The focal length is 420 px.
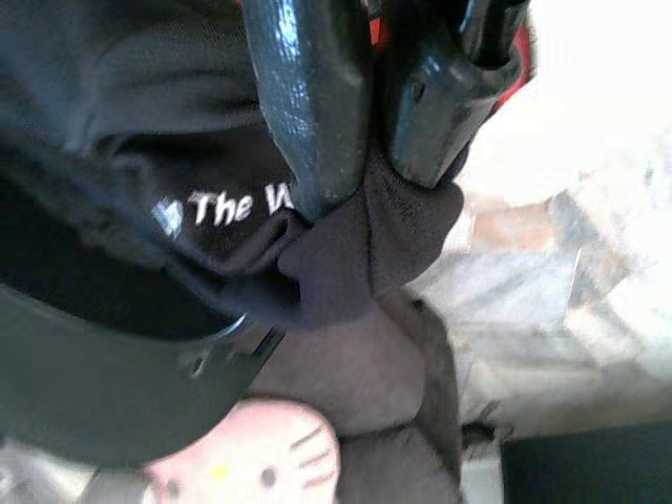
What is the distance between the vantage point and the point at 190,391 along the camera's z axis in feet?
1.45

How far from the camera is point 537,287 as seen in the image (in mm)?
1032

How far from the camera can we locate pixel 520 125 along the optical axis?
78.6cm

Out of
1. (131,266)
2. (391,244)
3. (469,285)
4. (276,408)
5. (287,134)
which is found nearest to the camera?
(287,134)

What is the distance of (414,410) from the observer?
0.83 meters

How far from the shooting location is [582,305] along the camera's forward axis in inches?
41.12

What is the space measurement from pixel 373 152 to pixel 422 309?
1046 millimetres

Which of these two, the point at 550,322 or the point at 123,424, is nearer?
the point at 123,424

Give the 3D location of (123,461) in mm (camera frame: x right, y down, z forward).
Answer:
(-214, 205, 414)

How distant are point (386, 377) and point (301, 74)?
79.0cm

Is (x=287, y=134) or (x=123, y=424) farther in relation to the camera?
(x=123, y=424)

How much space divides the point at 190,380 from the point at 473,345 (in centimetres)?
96.4

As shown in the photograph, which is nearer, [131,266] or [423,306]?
[131,266]

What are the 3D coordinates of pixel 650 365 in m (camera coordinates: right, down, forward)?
(0.855, 0.301, 1.142)

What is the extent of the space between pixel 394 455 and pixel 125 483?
1.615ft

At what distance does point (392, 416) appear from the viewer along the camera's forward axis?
32.10 inches

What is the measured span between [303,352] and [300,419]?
0.459ft

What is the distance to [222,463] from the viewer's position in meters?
0.75

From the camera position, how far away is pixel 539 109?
2.497 ft

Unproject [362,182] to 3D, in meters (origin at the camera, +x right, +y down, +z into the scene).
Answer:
(0.005, -0.014, 0.078)

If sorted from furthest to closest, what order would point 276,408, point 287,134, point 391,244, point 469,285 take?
point 469,285, point 276,408, point 391,244, point 287,134

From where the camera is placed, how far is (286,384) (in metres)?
0.76

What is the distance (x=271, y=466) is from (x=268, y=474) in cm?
1.5
